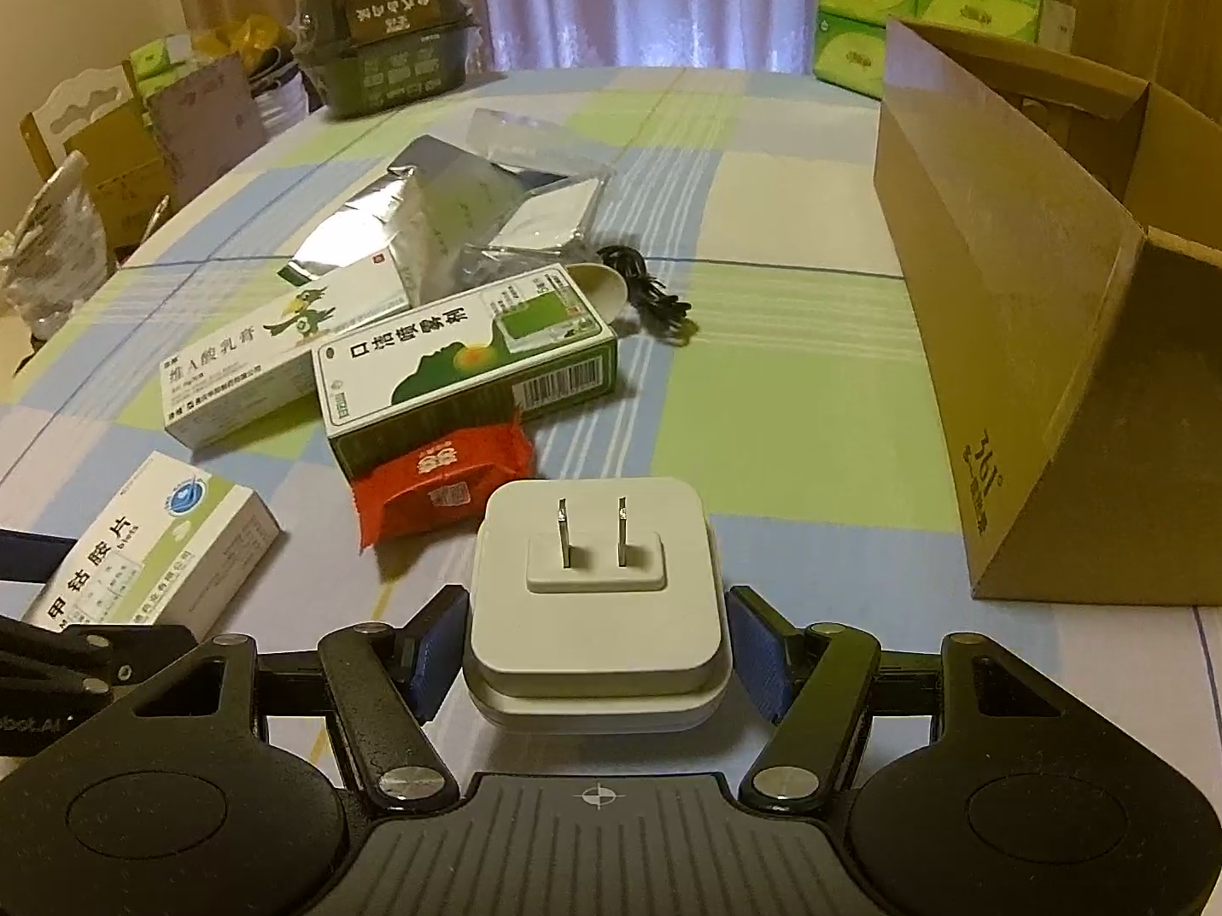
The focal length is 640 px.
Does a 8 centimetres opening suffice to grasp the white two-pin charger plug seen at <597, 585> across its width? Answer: yes
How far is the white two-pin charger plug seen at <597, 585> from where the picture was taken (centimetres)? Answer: 12.6 centimetres or so.
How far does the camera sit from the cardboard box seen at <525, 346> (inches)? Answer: It's 9.5 inches away.
